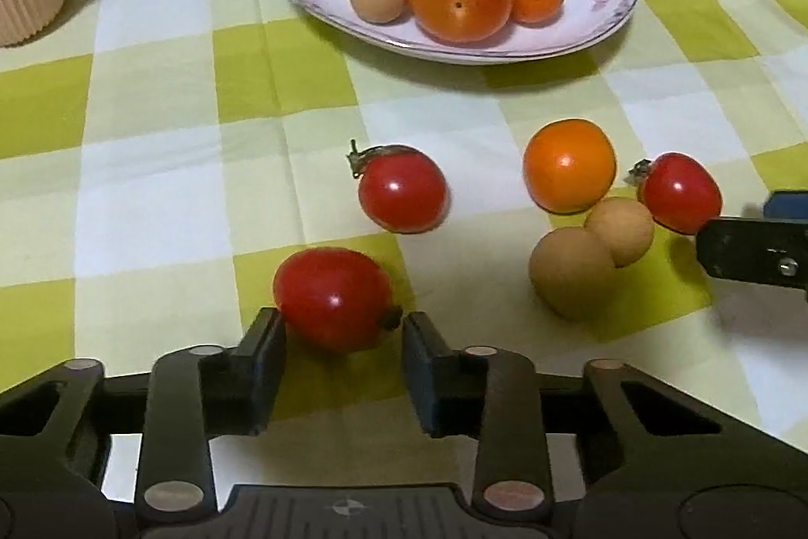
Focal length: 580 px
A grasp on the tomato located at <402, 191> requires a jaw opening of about 30 mm.
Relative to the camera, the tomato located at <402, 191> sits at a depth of 184 mm.
